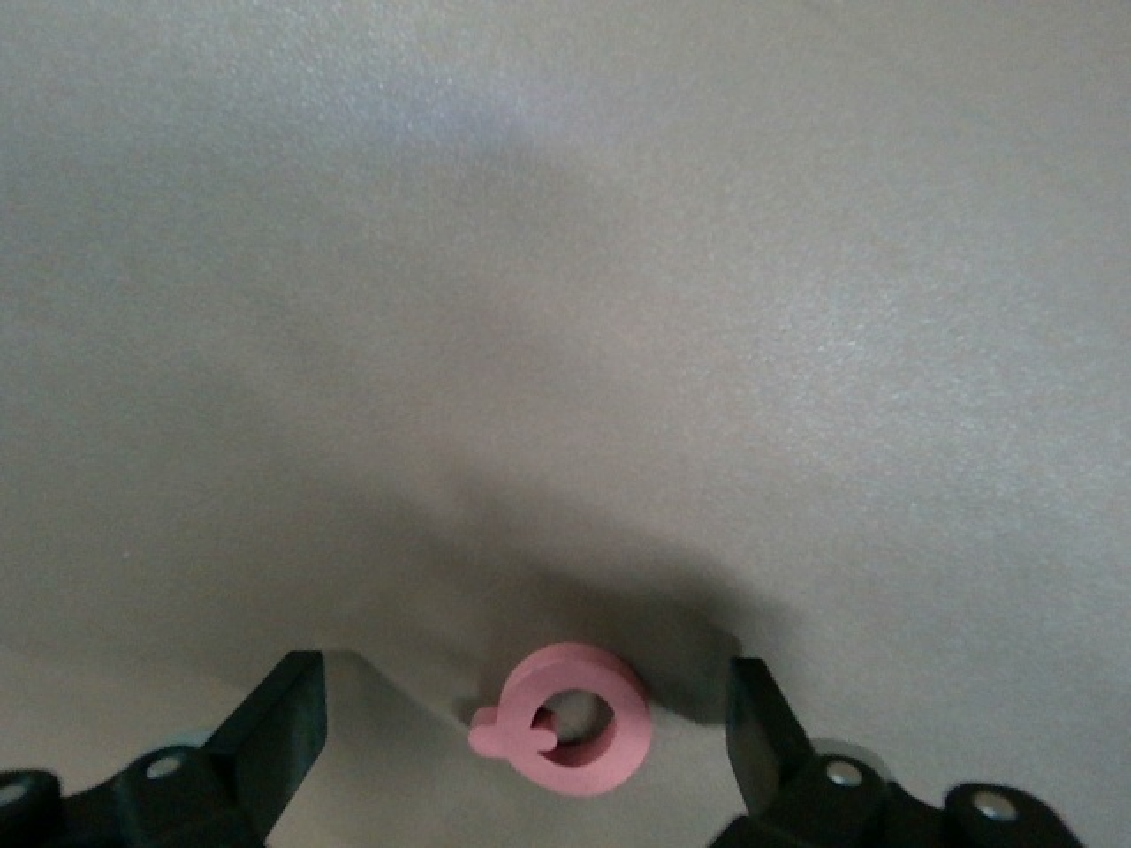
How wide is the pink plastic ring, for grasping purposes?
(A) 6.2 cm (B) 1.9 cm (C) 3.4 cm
(C) 3.4 cm
